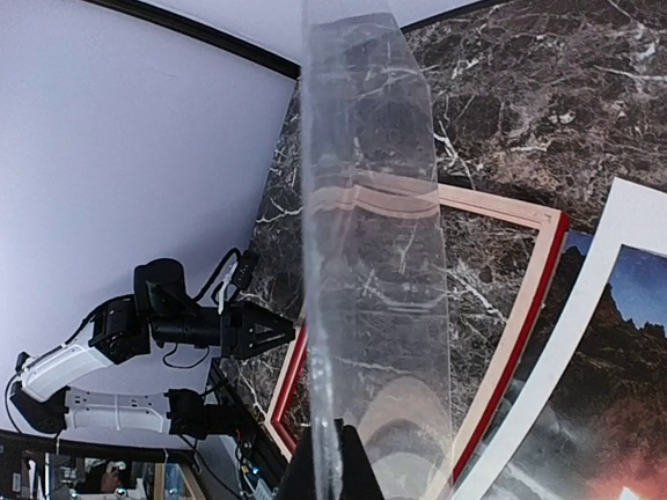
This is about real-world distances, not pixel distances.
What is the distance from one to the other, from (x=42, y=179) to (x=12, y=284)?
0.748ft

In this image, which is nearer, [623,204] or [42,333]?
[623,204]

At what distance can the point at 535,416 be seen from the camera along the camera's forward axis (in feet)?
0.938

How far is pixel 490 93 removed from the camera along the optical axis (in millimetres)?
398

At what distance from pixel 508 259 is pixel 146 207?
71.1cm

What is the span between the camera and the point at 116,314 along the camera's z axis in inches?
19.33

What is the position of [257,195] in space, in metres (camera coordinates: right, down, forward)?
(-0.175, -0.127, 0.900)

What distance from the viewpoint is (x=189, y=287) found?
0.850 meters

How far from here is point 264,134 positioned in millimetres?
884

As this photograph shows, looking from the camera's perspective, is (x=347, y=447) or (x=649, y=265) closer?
(x=347, y=447)

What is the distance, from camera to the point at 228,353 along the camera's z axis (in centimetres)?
51.3

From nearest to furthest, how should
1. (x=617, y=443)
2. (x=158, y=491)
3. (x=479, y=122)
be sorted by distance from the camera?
1. (x=617, y=443)
2. (x=479, y=122)
3. (x=158, y=491)

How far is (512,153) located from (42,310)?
88.7cm

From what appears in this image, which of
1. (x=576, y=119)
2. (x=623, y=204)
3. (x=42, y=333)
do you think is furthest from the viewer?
(x=42, y=333)

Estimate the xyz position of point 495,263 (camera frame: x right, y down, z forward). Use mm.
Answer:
(155, 13, 361)

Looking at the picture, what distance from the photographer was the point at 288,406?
0.597 meters

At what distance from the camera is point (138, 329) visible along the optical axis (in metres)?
0.491

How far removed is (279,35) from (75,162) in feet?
1.627

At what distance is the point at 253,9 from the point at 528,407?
2.476ft

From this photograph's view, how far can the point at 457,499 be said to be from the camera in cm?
32.1

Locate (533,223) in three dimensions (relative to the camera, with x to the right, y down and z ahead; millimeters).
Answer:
(183, -23, 331)

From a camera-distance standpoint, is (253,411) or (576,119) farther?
(253,411)

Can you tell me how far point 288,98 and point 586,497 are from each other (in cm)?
92.7
